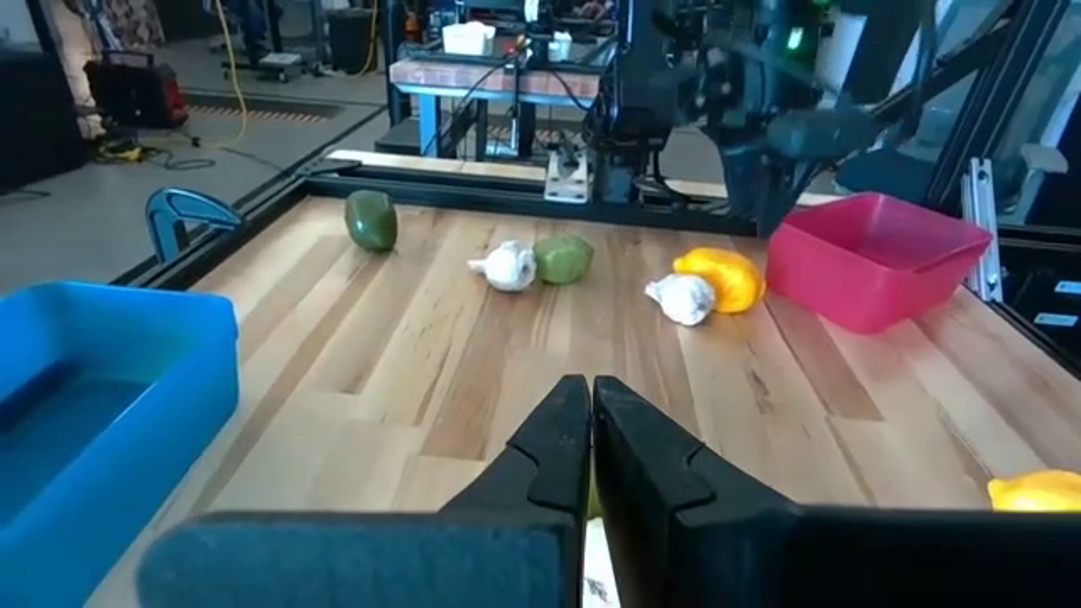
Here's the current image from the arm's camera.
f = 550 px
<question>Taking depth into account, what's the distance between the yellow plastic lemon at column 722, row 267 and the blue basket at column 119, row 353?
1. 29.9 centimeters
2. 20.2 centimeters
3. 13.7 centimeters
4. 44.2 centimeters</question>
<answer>4.</answer>
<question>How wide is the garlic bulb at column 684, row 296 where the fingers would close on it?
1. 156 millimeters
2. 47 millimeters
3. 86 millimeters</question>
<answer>2.</answer>
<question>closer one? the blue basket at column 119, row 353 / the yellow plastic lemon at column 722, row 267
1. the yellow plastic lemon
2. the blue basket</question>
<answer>2.</answer>
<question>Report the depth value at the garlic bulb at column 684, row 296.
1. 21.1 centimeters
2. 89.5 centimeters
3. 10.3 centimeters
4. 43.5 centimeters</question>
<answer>4.</answer>
